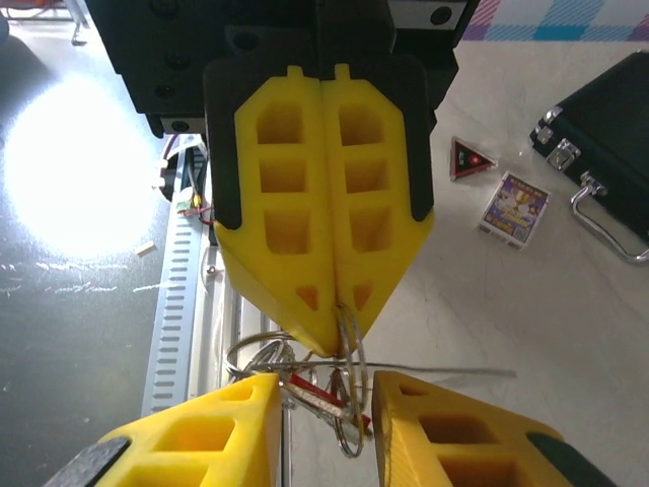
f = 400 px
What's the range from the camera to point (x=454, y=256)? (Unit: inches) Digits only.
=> 18.0
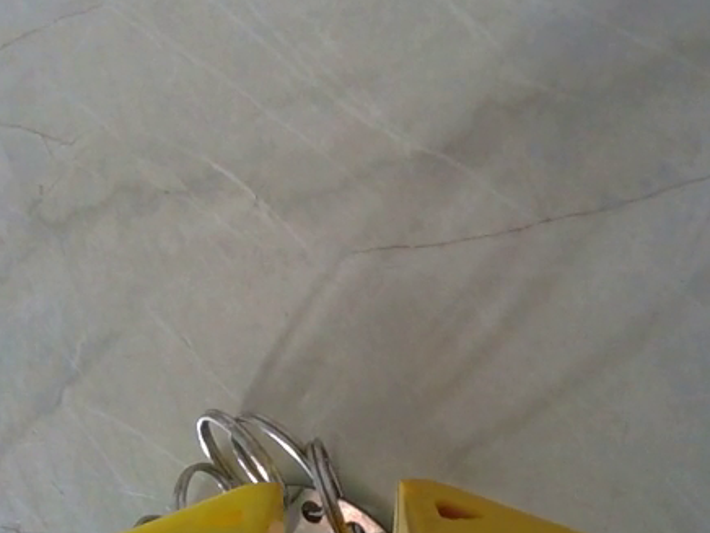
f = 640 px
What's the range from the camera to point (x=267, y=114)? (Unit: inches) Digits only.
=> 4.4
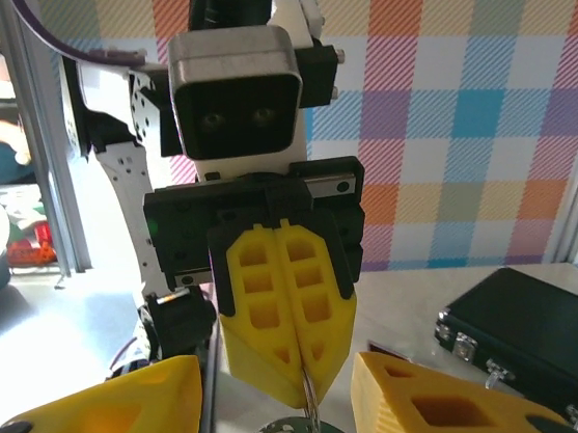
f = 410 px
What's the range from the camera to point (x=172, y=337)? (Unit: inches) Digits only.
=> 17.9
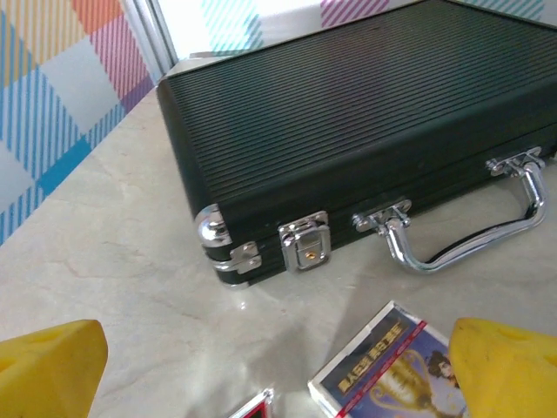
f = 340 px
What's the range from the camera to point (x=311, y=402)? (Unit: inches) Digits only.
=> 6.3
